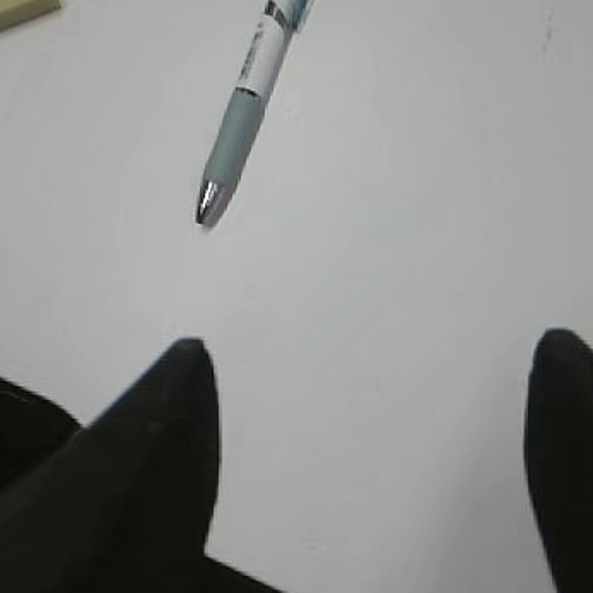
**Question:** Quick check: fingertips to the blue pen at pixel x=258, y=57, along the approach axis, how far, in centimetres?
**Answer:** roughly 22.5 cm

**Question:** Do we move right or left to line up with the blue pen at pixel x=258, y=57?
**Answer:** left

